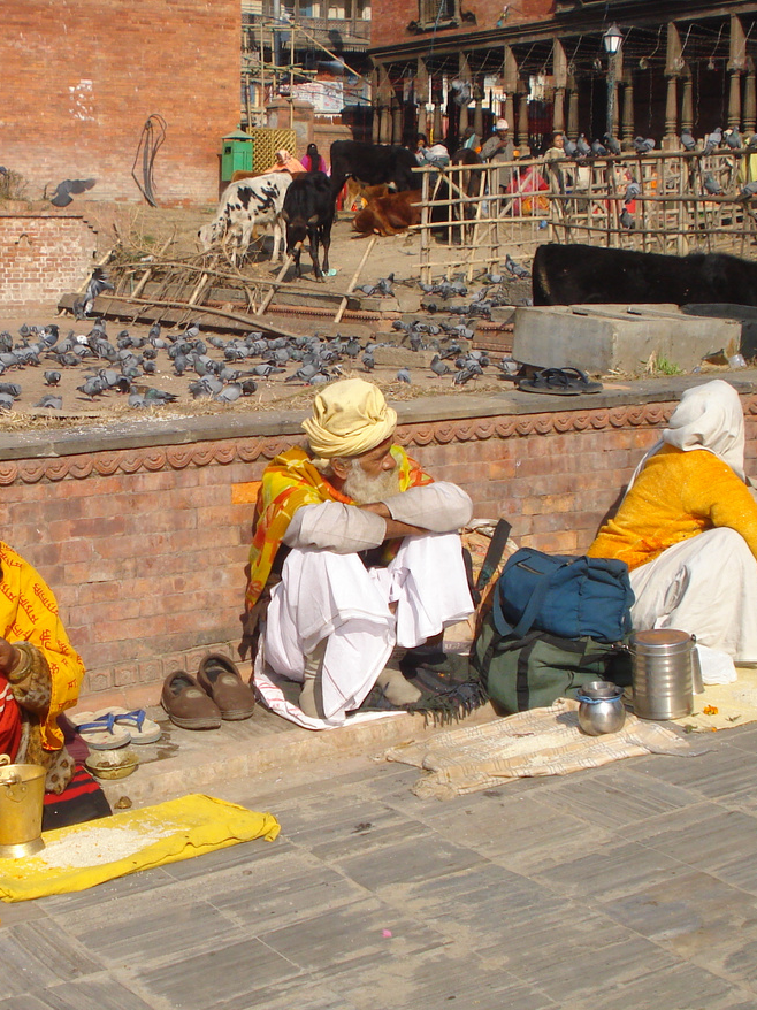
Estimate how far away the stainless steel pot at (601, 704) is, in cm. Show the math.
Endpoints: (601, 680), (601, 735)
Physical size ≈ 20.9 cm
Size in the image = 735 − 680 = 55 px
Focal length ≈ 1400 px
Distance from the camera = focal length × physical size / size in the image = 1400 × 20.9 / 55 = 532.0 cm
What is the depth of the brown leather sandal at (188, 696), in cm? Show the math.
Endpoints: (168, 675), (214, 728)
Physical size ≈ 28.1 cm
Size in the image = √((214 − 168)² + (728 − 675)²) = 70 px
Distance from the camera = focal length × physical size / size in the image = 1400 × 28.1 / 70 = 562.0 cm
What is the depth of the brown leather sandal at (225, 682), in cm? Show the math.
Endpoints: (207, 654), (247, 718)
Physical size ≈ 30.3 cm
Size in the image = √((247 − 207)² + (718 − 654)²) = 75 px
Distance from the camera = focal length × physical size / size in the image = 1400 × 30.3 / 75 = 565.6 cm
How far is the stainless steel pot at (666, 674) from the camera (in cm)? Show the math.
Endpoints: (666, 628), (666, 719)
Physical size ≈ 35.7 cm
Size in the image = 719 − 628 = 91 px
Distance from the camera = focal length × physical size / size in the image = 1400 × 35.7 / 91 = 549.2 cm
